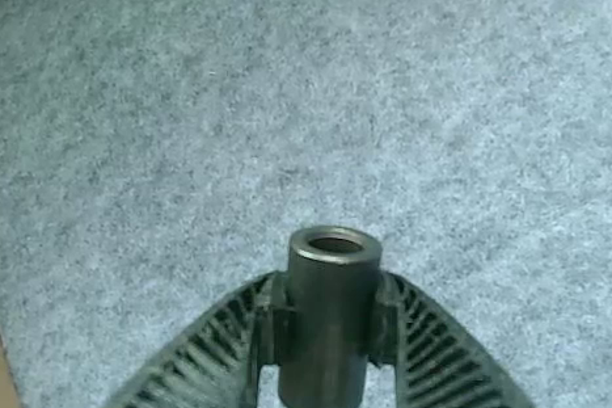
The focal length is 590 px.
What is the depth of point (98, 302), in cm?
22.0
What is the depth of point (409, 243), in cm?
19.3
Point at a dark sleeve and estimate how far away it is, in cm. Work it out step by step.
Position in the image: (329, 335)
Edges: (284, 316), (372, 328)
Size in the image = sqrt((372 - 284)^2 + (328 - 316)^2) = 89 px
True size ≈ 1.8 cm
Depth = focal length * true size / size in the image = 590 * 1.8 / 89 = 11.9 cm
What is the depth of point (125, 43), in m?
0.252
